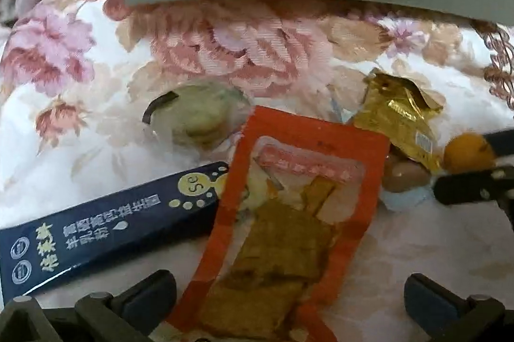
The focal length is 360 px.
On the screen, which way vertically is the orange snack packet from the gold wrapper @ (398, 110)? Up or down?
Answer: Down
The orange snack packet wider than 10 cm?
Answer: No
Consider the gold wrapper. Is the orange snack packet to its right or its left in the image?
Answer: Left
